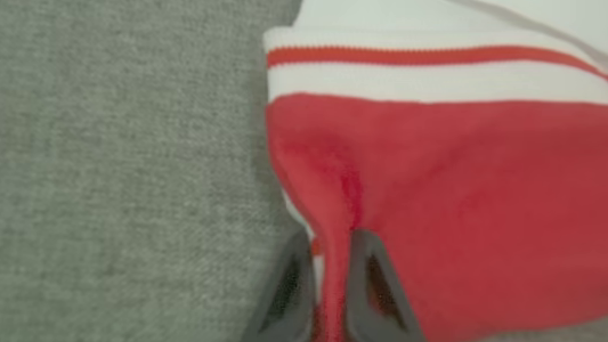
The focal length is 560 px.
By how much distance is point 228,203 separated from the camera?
0.11m

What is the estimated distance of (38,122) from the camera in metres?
0.11

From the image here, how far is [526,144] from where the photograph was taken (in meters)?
0.12

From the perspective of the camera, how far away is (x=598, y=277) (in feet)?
0.37

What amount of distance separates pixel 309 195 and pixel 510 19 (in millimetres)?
86

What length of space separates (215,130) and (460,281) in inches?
2.31

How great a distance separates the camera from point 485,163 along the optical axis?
0.12m

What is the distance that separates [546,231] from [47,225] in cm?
9.9

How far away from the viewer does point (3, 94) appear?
10.9cm

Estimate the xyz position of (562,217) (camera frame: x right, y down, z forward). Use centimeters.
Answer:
(5.7, 1.0, 11.9)

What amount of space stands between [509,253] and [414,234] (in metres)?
0.02

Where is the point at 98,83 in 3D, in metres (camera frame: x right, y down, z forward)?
(-0.042, -0.018, 0.117)

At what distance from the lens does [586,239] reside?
0.12 m

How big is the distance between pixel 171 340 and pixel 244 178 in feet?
0.12

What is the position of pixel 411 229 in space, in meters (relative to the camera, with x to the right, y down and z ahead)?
(0.022, 0.012, 0.109)

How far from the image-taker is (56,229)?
0.315ft

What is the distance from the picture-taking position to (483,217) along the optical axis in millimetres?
115

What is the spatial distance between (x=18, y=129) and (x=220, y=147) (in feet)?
0.12
